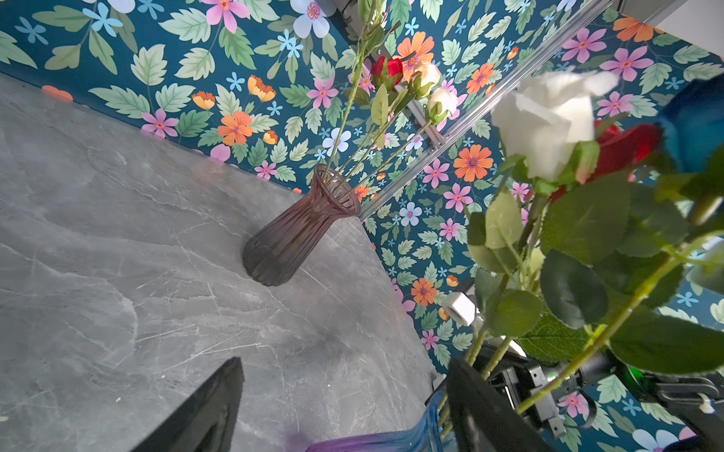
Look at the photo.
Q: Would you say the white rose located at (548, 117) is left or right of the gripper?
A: right
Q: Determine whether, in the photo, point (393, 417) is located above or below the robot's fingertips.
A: below
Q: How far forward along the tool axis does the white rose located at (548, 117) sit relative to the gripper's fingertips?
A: 0.078 m
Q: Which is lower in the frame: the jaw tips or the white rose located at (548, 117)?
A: the jaw tips
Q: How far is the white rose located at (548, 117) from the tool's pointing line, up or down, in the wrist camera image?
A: up by 0.077 m
